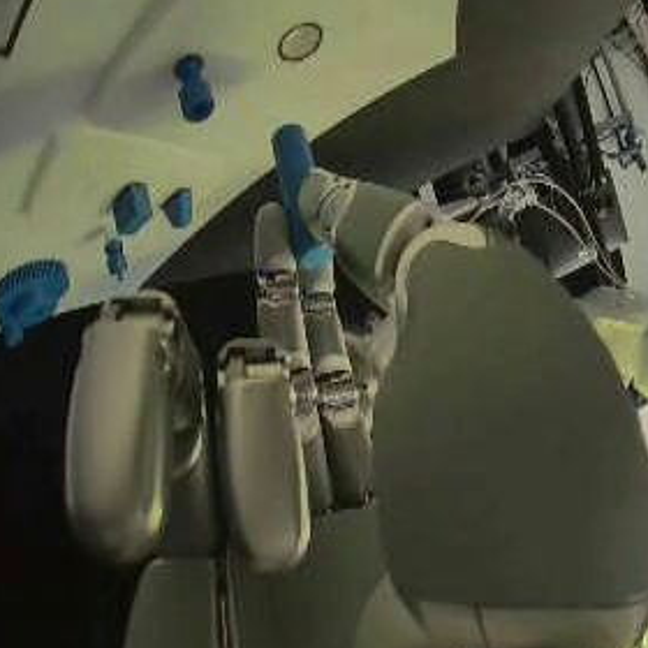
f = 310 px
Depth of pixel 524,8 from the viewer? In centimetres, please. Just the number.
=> 14.2
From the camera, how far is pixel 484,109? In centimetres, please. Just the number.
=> 31.2
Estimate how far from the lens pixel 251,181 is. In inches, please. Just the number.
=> 10.1
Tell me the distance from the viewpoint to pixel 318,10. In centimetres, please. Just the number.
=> 11.3
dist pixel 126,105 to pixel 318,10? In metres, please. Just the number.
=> 0.089
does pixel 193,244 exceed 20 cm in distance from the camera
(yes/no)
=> yes
